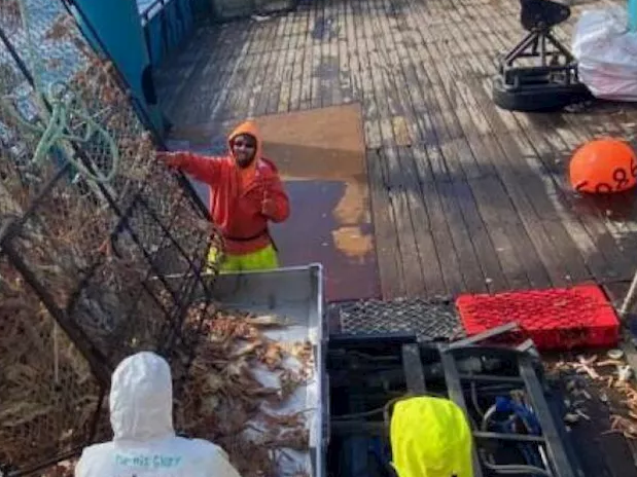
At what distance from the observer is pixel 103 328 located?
11.4 ft

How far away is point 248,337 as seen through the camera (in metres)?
4.35

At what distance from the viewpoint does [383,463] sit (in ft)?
13.4

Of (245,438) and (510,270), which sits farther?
(510,270)

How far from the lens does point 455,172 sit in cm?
806

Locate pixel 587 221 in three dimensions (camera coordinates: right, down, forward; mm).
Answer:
(2168, -144, 6809)

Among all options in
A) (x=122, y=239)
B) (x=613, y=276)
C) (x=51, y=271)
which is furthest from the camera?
(x=613, y=276)

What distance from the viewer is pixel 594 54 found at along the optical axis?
907 centimetres

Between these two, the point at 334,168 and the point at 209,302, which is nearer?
the point at 209,302

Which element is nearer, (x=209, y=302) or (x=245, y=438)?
(x=245, y=438)

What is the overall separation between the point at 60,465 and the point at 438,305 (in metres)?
3.10

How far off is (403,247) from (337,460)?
9.47 feet

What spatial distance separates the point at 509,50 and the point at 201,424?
9.66m

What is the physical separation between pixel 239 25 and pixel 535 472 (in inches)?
536

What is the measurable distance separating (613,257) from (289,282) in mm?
2792

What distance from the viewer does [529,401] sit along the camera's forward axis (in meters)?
4.44

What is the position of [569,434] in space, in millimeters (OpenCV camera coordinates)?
(1345, 1071, 4534)

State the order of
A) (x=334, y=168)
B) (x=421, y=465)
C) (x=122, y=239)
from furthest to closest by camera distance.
(x=334, y=168) > (x=122, y=239) > (x=421, y=465)

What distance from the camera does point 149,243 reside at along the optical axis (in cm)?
412

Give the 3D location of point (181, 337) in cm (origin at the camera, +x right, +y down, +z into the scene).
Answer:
(-71, 52, 396)

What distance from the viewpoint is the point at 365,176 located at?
26.9 ft

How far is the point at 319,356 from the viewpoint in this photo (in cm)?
407

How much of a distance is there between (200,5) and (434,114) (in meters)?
8.83
